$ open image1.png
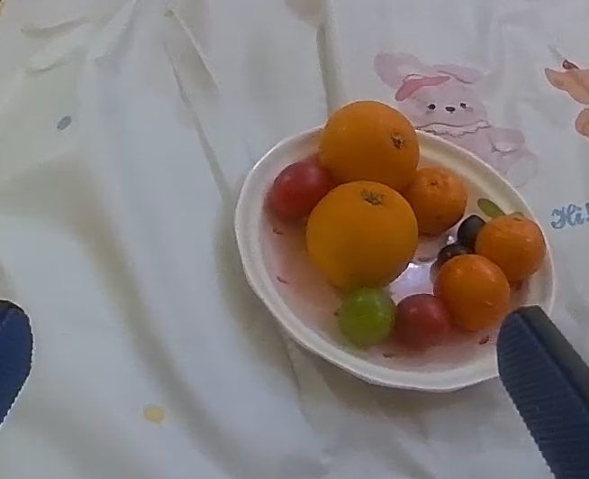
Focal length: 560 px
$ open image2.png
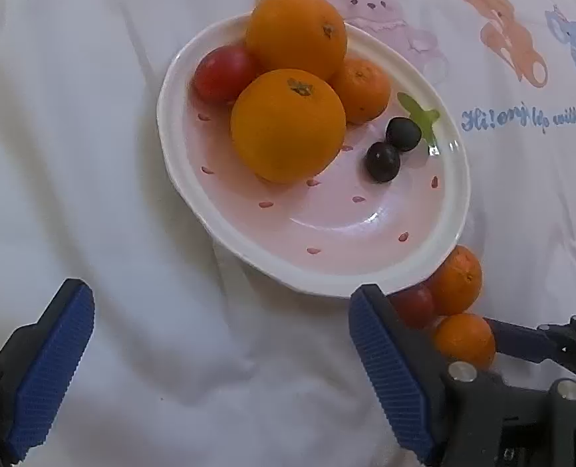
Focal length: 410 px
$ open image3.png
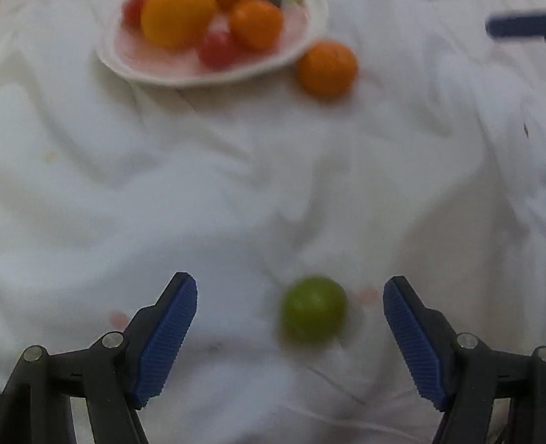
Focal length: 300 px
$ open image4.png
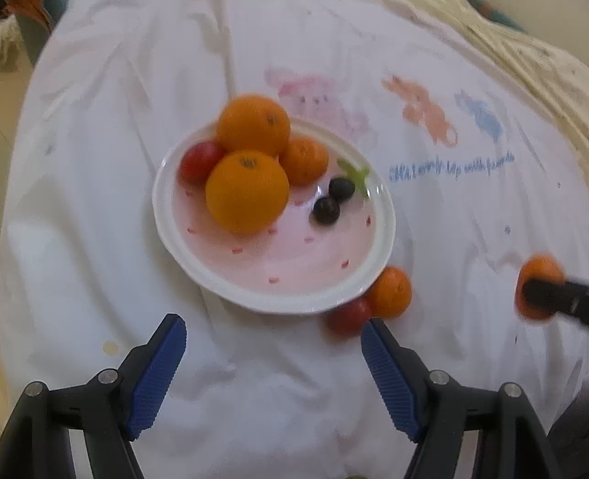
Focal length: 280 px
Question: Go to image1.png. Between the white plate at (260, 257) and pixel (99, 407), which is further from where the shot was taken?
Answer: My answer is the white plate at (260, 257).

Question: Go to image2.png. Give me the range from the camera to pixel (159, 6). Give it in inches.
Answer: Maybe 9.2 in.

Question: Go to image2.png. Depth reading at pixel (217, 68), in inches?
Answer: Around 8.2 in.

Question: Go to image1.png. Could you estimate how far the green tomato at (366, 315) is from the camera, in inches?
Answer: Roughly 11.1 in from the viewpoint.

